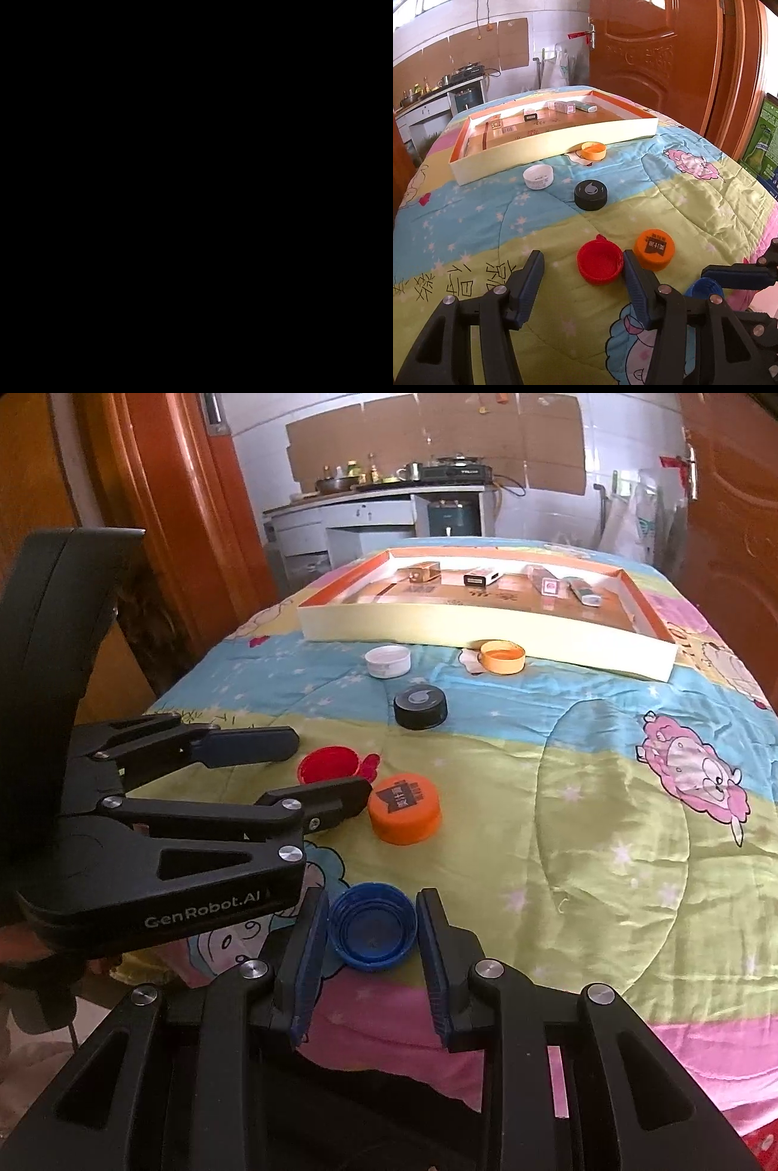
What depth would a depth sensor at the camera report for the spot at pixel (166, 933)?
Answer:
7.6 cm.
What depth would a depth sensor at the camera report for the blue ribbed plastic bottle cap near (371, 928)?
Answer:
11.9 cm.
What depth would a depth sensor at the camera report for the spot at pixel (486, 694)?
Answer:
21.4 cm.
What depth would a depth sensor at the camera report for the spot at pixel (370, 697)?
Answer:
22.8 cm.
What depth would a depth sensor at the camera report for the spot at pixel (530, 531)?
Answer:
160.7 cm.
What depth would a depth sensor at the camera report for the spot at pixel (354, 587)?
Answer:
36.0 cm.
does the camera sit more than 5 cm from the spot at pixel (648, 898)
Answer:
Yep.
